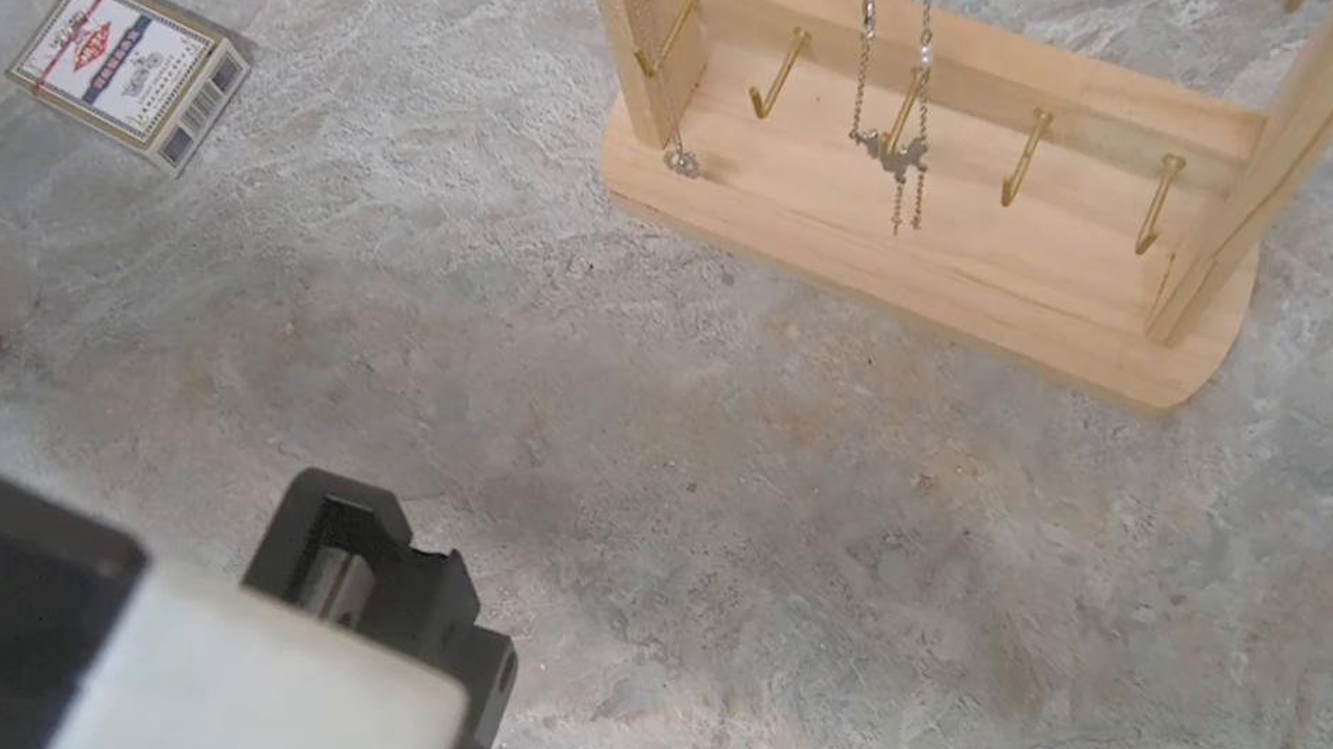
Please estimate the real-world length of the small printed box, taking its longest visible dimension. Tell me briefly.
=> Probably 9.4 centimetres.
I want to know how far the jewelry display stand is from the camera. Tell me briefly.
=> The jewelry display stand sits about 28.1 centimetres away.
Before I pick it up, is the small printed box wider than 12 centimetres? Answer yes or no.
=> No.
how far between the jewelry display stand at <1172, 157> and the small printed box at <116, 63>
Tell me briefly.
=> Straight line: 44.4 centimetres.
